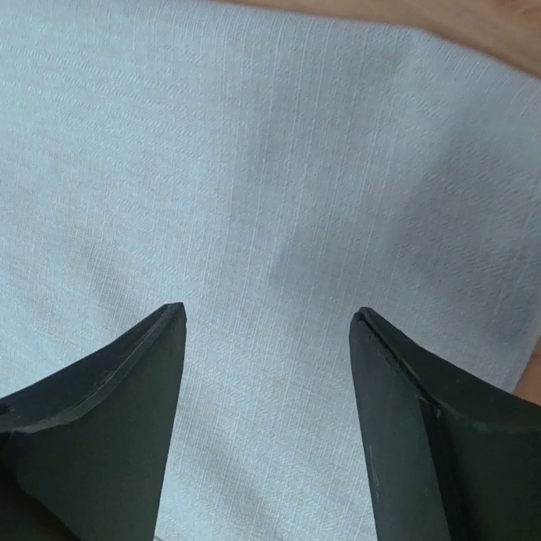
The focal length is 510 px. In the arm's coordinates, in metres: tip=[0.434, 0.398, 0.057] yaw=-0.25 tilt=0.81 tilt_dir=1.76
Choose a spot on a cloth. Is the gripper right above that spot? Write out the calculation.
Cloth: at (76, 151)
Going straight down, the gripper lands at: (304, 291)
Offset right in the picture ≈ -0.101 m
Offset up in the picture ≈ 0.052 m
Picture right, in the arm's axes = (cos(yaw), sin(yaw)) = (cos(-0.25), sin(-0.25)) = (0.969, -0.247)
Picture up, in the arm's axes = (-sin(yaw), cos(yaw)) = (0.247, 0.969)
Move = offset right × picture right + offset up × picture up = -0.101 × (0.969, -0.247) + 0.052 × (0.247, 0.969) = (-0.085, 0.075) m
New position = tip + move = (0.434, 0.398) + (-0.085, 0.075) = (0.349, 0.473) m
Length of the move = √((-0.085)² + 0.075²) = 0.113 m
Lined up (within 0.02 m)? 0.113 ≥ 0.02, so no
